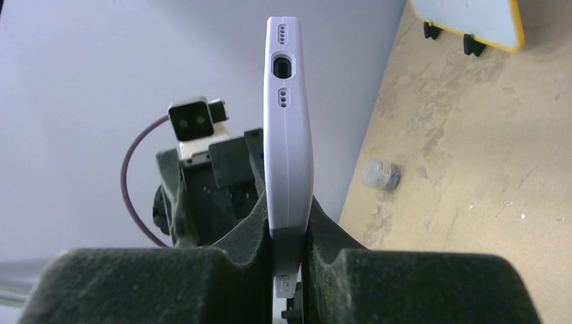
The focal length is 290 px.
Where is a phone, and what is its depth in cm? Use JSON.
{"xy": [289, 155], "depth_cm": 7.8}
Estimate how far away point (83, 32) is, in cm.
68.3
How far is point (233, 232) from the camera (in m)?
0.091
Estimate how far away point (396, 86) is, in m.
0.683
